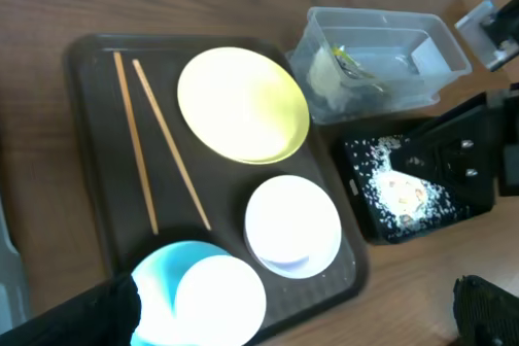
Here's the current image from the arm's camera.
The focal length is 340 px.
<question>Is the round yellow plate seen at x=241, y=97 within a radius of 20 cm around the gripper fingertips? Return JSON.</question>
<answer>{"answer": false}</answer>
<question>Lateral offset direction of the light blue bowl seen at x=163, y=268 relative to the TCP: left or right? Return JSON.</question>
<answer>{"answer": "left"}</answer>
<question>What's the distance to the light blue bowl seen at x=163, y=268 from the camera position (cm)? Return JSON.</question>
<answer>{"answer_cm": 32.2}</answer>
